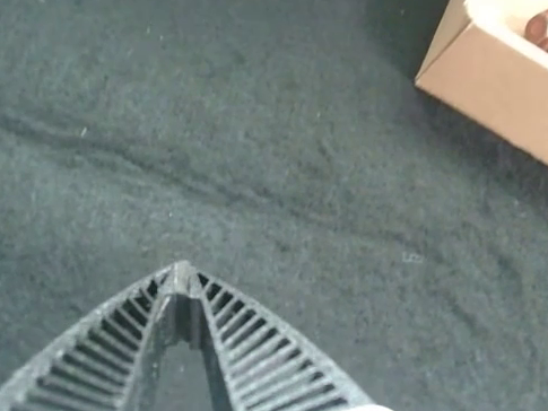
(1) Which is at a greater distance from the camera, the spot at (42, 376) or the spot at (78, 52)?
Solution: the spot at (78, 52)
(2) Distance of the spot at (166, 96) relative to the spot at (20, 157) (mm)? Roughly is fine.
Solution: approx. 76 mm
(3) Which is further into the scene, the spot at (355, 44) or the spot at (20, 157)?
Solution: the spot at (355, 44)
